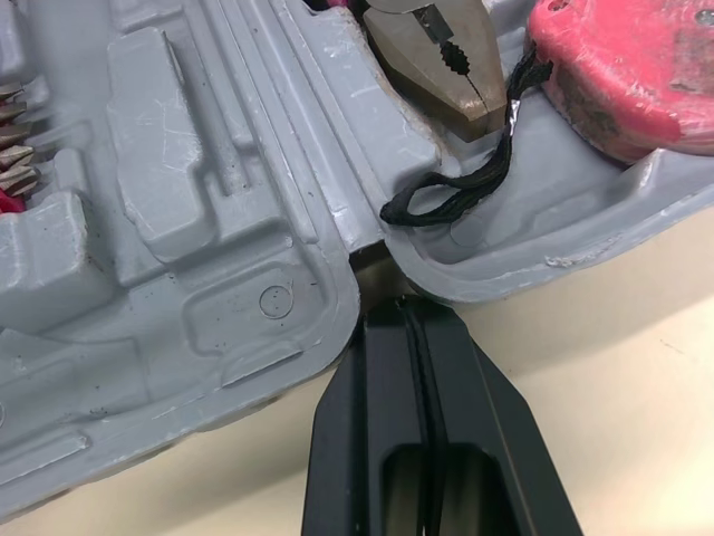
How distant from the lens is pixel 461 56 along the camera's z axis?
0.099 meters

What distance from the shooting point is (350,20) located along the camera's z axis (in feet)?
0.359

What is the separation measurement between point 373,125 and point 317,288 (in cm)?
3.9

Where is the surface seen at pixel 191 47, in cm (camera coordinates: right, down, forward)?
(-5.0, -6.7, 13.0)

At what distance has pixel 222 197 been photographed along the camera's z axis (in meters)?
0.107

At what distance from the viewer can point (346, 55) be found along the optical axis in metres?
0.106

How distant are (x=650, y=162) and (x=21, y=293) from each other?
0.138m

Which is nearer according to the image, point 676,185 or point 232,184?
point 676,185

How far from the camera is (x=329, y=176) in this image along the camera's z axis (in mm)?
96

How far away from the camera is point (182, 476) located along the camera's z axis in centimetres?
11.2

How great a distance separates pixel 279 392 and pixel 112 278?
58mm

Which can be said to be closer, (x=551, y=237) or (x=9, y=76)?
(x=551, y=237)

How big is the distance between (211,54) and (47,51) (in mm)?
64

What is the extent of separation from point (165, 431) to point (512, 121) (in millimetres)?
99

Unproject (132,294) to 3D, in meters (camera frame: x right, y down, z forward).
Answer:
(-0.058, 0.006, 0.110)

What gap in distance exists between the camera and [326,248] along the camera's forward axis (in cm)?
9.1

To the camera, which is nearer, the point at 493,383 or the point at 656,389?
the point at 493,383

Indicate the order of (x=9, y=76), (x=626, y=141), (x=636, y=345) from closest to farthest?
(x=626, y=141) → (x=636, y=345) → (x=9, y=76)

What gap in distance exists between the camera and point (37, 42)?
0.466 ft

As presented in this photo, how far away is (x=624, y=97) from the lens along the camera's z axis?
0.089 metres

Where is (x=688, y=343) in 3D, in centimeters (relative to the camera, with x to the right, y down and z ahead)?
(8.6, 1.9, 11.3)

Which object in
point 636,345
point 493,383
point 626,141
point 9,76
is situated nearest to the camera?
point 493,383
